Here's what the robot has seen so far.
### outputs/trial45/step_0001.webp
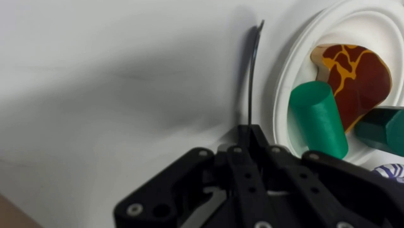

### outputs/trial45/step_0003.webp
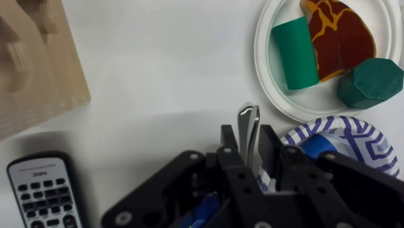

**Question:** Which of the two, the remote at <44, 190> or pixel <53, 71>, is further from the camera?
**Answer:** remote at <44, 190>

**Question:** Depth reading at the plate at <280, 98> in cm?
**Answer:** 22.7

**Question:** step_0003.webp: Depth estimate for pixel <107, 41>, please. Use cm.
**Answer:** 20.7

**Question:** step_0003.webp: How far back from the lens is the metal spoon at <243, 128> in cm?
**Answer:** 23.8

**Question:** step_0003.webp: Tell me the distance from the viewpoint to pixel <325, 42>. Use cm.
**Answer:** 22.1

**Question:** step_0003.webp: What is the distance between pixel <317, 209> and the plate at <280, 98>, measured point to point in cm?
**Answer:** 16.2

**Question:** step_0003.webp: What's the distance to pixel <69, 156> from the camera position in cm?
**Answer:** 21.0

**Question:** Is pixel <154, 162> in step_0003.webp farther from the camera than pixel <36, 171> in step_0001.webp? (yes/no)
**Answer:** yes

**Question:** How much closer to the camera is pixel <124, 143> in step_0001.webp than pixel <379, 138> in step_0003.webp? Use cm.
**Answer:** 7.8

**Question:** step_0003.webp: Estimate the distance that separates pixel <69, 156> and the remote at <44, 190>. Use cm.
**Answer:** 3.3

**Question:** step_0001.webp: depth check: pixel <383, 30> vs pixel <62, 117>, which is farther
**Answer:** pixel <383, 30>

